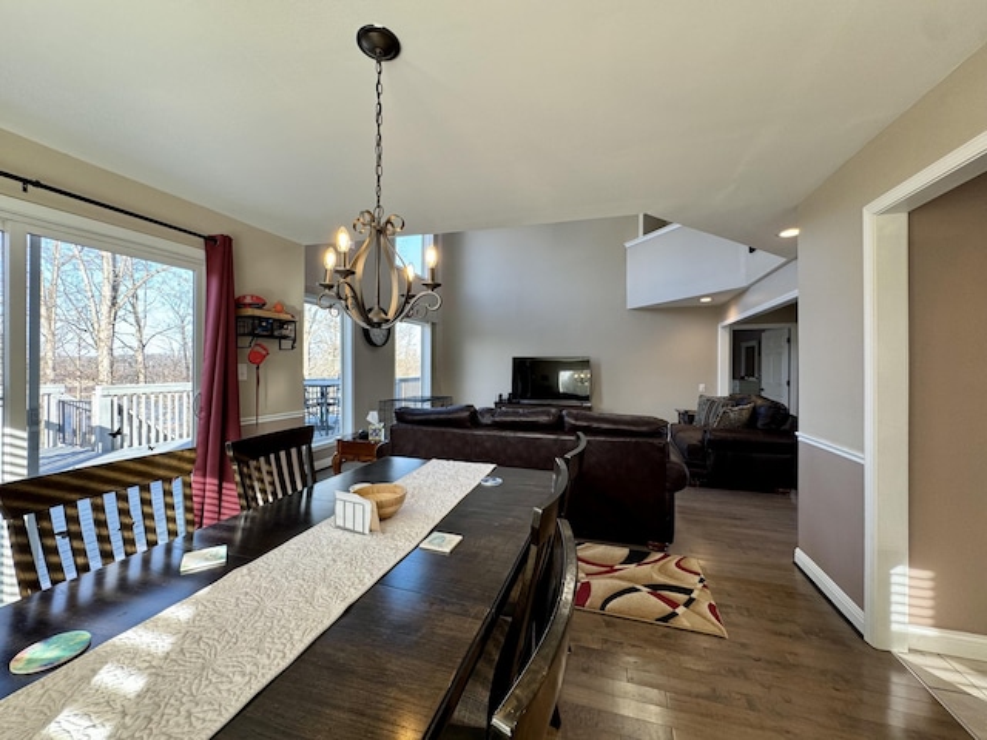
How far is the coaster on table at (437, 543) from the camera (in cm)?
129.2
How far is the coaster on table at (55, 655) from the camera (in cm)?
77.2
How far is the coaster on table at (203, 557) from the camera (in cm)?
115.3
